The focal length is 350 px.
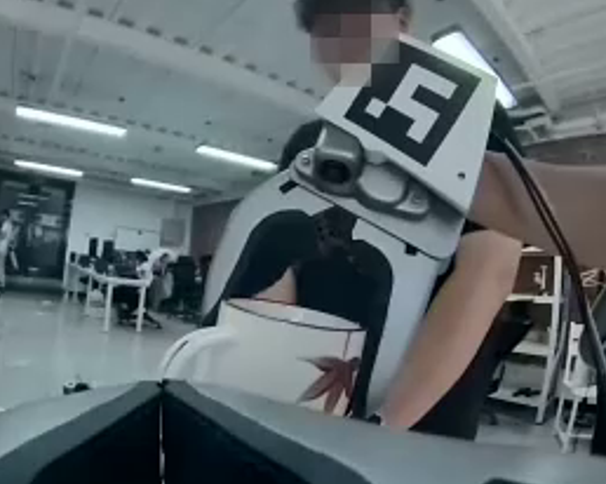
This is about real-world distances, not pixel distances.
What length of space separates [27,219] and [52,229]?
39.6cm

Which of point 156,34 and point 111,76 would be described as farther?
point 111,76

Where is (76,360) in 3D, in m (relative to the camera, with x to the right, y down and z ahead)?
(-2.021, 1.197, 2.826)

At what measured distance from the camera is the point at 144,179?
14.381 feet

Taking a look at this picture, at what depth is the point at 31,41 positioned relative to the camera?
6.791ft

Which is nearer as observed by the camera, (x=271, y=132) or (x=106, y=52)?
(x=106, y=52)

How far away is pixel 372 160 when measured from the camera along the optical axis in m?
0.196

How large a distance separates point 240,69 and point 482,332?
298.4 centimetres

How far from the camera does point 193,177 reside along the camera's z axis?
184.66 inches

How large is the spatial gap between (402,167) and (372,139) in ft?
0.072

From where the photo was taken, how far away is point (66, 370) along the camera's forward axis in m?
2.570

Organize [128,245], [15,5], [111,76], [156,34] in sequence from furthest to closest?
1. [128,245]
2. [111,76]
3. [156,34]
4. [15,5]

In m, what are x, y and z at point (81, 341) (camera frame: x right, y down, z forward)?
(-2.304, 1.170, 3.311)

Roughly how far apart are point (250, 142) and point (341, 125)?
186.77 inches

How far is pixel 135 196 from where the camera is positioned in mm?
4583

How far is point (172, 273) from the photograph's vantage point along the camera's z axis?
4.761 m

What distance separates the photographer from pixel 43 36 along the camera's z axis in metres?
2.053

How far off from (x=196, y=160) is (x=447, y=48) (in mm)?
3383

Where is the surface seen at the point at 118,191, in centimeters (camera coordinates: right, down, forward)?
(-249.5, -68.3, 441.9)

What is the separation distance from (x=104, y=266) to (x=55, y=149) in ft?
5.907

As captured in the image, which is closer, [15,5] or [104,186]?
[15,5]

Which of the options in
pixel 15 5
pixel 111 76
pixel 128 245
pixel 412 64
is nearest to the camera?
pixel 412 64

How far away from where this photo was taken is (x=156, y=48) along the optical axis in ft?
7.611
